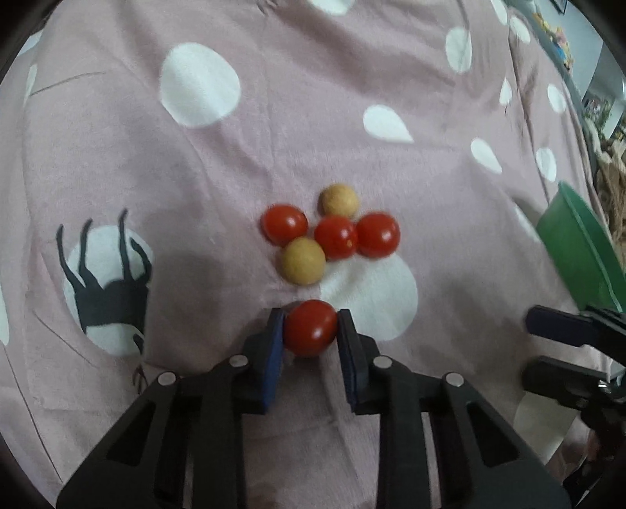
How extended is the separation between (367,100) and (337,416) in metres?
0.282

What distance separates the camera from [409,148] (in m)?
0.202

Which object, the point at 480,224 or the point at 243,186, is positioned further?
the point at 480,224

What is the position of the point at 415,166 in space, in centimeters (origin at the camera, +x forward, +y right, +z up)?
(19.9, 9.6, 8.4)

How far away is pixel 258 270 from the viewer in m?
0.140

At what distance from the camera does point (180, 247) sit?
11.1cm

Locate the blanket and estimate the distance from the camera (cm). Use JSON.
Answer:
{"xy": [196, 176], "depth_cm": 12.6}

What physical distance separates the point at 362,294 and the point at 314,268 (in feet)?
0.114

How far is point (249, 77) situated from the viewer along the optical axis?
0.481ft

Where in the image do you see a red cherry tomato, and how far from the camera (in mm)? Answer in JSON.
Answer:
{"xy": [310, 328], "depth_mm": 107}

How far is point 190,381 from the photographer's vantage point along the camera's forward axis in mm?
68

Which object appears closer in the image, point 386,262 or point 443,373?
point 443,373

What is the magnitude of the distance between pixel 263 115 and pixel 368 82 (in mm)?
133

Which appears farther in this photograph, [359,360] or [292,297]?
[292,297]

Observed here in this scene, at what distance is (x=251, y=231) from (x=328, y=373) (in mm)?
101

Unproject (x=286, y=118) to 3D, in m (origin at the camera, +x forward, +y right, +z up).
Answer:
(0.170, -0.022, 0.111)

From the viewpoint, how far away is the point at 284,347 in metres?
0.122

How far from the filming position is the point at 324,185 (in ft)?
0.591

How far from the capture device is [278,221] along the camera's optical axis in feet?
0.484

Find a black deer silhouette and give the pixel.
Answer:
(106,290)
